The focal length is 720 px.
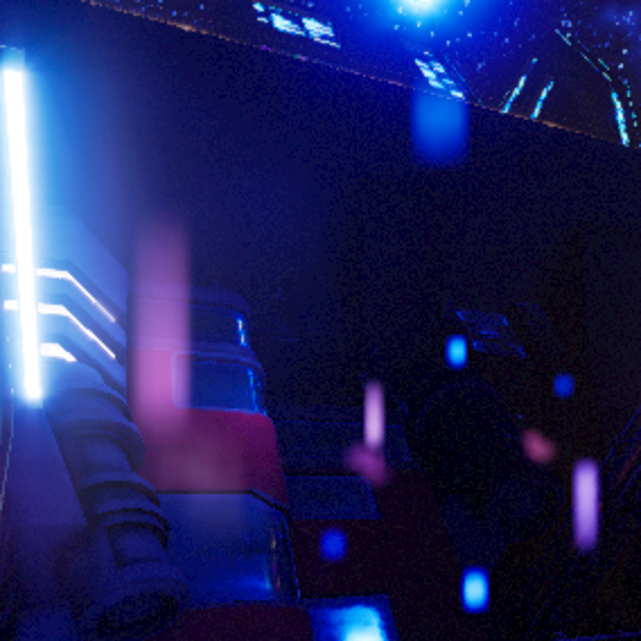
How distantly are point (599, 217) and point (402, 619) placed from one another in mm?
57794

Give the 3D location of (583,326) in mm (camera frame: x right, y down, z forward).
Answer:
(28338, 497, 75061)

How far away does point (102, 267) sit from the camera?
36.8 m

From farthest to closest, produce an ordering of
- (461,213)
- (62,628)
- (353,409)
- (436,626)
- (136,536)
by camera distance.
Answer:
1. (461,213)
2. (353,409)
3. (436,626)
4. (62,628)
5. (136,536)

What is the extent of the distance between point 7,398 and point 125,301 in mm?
21866

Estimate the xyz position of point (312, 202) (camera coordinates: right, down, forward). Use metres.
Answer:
(-0.06, -10.64, 73.06)

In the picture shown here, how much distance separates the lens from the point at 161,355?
3556 centimetres

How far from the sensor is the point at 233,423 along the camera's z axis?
107 ft

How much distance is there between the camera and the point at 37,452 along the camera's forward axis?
19.7m

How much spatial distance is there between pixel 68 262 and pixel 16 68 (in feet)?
76.0

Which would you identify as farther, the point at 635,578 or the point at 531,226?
the point at 531,226

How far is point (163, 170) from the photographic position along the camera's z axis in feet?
221

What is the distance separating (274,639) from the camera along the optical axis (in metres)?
24.1

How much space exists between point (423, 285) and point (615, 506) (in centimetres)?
4238

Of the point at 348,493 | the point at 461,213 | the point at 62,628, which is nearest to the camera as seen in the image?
the point at 62,628

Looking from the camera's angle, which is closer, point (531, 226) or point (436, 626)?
point (436, 626)

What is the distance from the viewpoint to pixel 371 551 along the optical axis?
37794mm

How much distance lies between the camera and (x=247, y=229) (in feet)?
242

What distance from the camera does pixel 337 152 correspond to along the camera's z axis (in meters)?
70.8

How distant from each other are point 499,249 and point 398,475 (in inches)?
1668

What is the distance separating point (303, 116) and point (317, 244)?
12.0 meters

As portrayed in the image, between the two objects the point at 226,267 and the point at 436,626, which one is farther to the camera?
the point at 226,267

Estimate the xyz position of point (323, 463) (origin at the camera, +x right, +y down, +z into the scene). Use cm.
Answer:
(33, 864, 4305)
